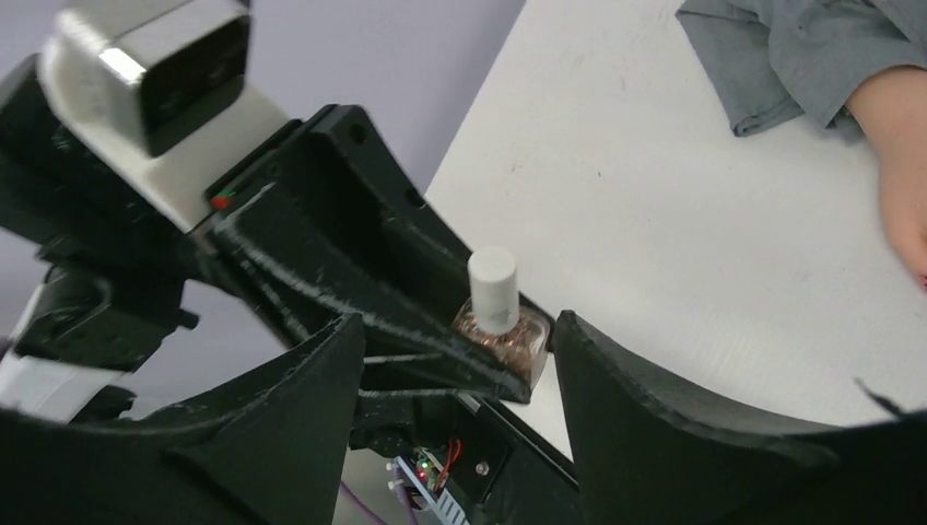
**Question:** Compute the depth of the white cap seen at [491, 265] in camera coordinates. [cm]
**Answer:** The estimated depth of the white cap seen at [491, 265] from the camera is 14.8 centimetres.

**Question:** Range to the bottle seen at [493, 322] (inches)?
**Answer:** The distance from the camera to the bottle seen at [493, 322] is 6.4 inches.

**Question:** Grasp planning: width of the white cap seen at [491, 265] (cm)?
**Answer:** The real-world width of the white cap seen at [491, 265] is close to 1.5 centimetres.

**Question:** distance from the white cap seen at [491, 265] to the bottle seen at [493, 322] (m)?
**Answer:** The distance separating the white cap seen at [491, 265] and the bottle seen at [493, 322] is roughly 0.025 metres.

